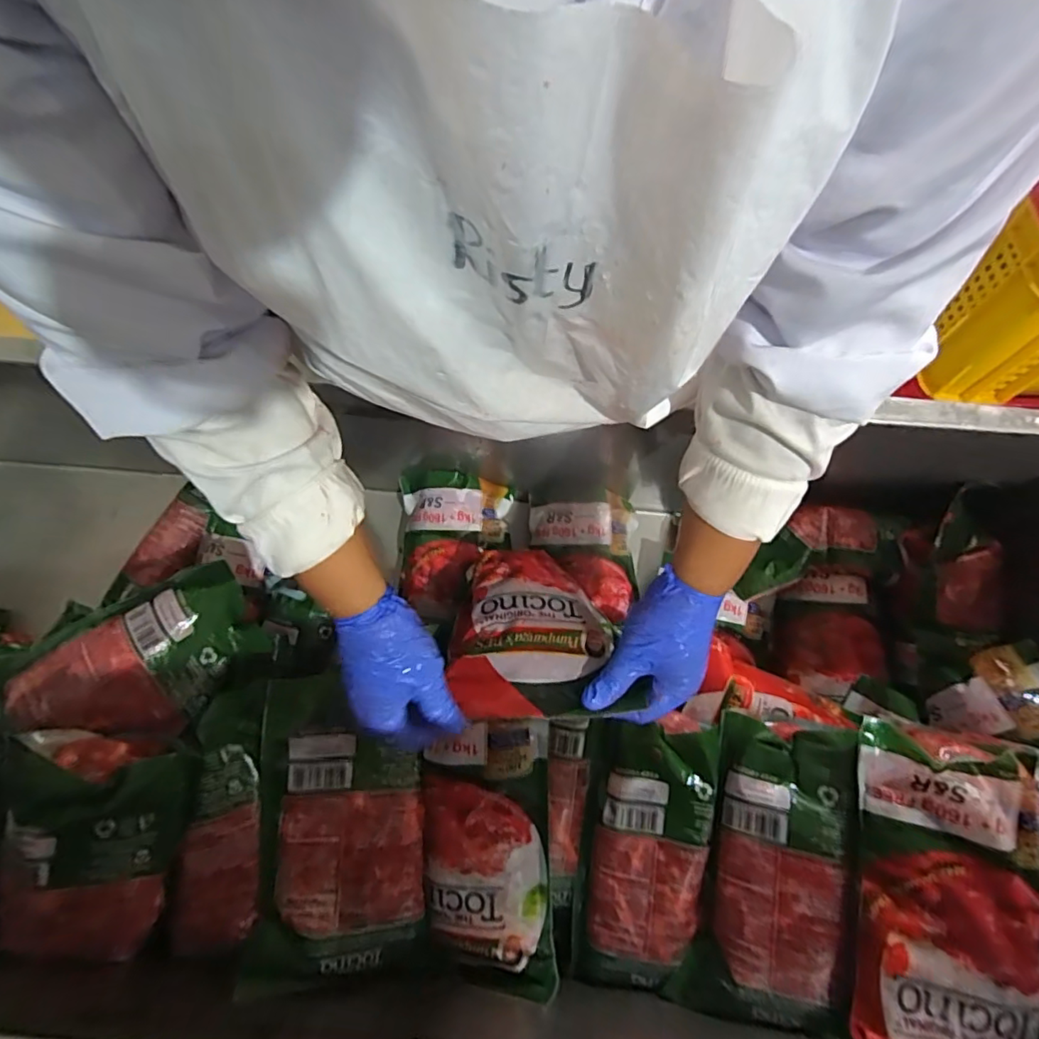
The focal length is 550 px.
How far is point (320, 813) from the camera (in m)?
0.422
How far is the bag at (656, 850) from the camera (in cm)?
45.3
